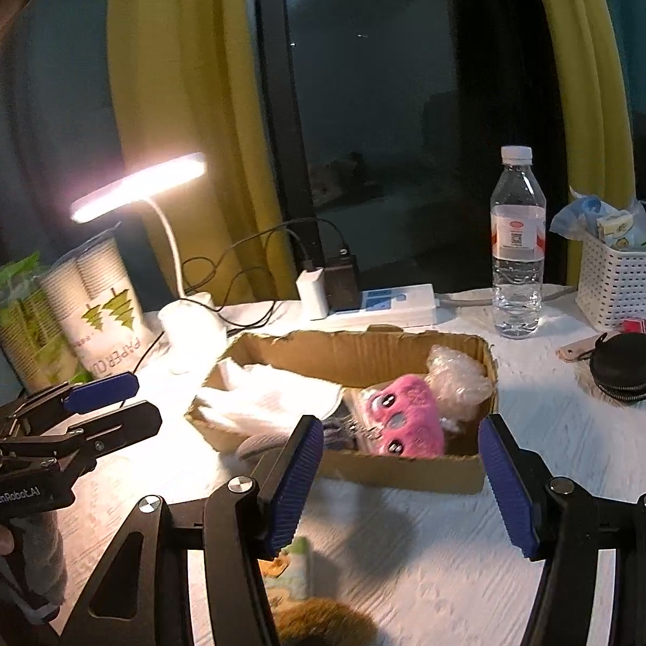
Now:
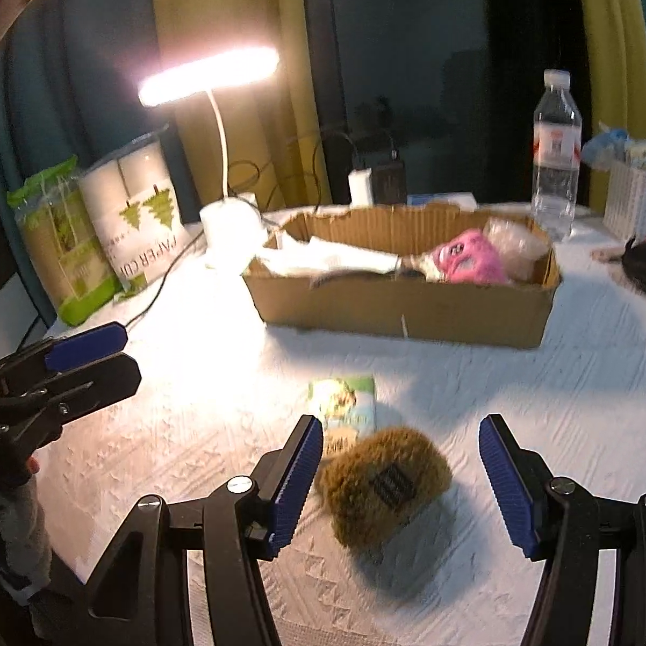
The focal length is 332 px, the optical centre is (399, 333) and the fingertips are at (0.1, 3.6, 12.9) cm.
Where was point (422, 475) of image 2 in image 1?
[340, 640]
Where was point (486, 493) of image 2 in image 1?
[409, 643]
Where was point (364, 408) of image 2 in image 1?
[297, 570]
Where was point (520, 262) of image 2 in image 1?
[461, 408]
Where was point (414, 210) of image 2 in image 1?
[355, 333]
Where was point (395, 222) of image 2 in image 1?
[337, 346]
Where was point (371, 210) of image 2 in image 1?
[312, 332]
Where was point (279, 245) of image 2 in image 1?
[223, 377]
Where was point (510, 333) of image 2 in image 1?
[447, 485]
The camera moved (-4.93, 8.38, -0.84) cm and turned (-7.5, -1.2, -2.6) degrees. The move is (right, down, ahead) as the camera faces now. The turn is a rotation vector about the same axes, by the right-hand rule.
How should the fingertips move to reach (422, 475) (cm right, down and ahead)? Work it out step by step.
Match in image 1: (340, 640)
Lens distortion: too large to triangulate
Estimated depth ≈ 15.6 cm
Right of the camera ≈ 1.2 cm
Down from the camera ≈ 7.1 cm
From the fingertips = (right, down, depth) − fingertips = (1.2, 7.1, 15.6) − (0.1, 3.6, 12.9) = (1.1, 3.5, 2.7) cm
Is that point where the fingertips would close? no
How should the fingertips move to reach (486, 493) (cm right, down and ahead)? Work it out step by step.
Match in image 1: (409, 643)
Lens distortion: too large to triangulate
Estimated depth ≈ 17.4 cm
Right of the camera ≈ 5.1 cm
Down from the camera ≈ 9.4 cm
From the fingertips = (right, down, depth) − fingertips = (5.1, 9.4, 17.4) − (0.1, 3.6, 12.9) = (5.0, 5.8, 4.5) cm
Is that point where the fingertips would close? no
